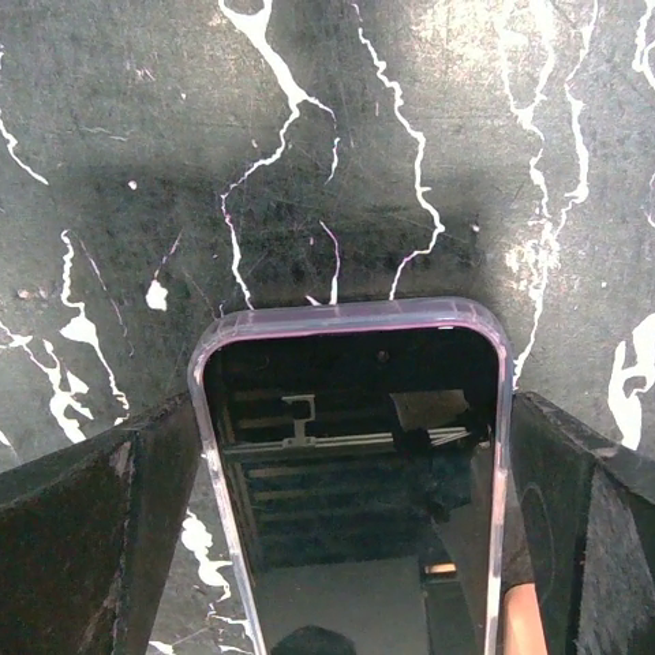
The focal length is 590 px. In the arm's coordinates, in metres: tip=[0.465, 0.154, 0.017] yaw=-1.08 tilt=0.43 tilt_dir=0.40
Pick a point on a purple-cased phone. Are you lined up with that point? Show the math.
Purple-cased phone: pixel (419, 313)
Where the gripper would land: (351, 403)
Error right in the image ≈ 0.016 m
Error up in the image ≈ 0.026 m
Image right, in the arm's axes = (cos(yaw), sin(yaw)) = (cos(-1.08), sin(-1.08)) = (0.471, -0.882)
Image up, in the arm's axes = (-sin(yaw), cos(yaw)) = (0.882, 0.471)
Move = error right × image right + error up × image up = 0.016 × (0.471, -0.882) + 0.026 × (0.882, 0.471) = (0.030, -0.002) m
Goal = tip + move = (0.465, 0.154) + (0.030, -0.002) = (0.495, 0.152) m
Distance to move = √(0.030² + (-0.002)²) = 0.030 m
Lined up (within 0.02 m)? 0.030 ≥ 0.02, so no
